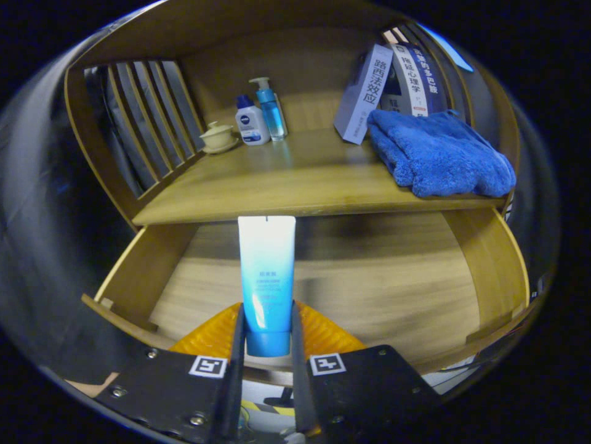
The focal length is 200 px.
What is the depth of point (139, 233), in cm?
24.9
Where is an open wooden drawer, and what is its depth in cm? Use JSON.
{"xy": [375, 290], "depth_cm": 20.7}
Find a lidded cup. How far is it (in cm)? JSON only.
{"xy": [218, 135], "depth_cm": 37.8}
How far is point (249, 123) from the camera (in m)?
0.356
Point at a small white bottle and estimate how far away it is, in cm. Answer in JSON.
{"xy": [251, 122], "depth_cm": 35.3}
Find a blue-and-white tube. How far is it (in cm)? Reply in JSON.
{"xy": [266, 271], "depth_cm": 12.3}
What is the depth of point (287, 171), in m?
0.255
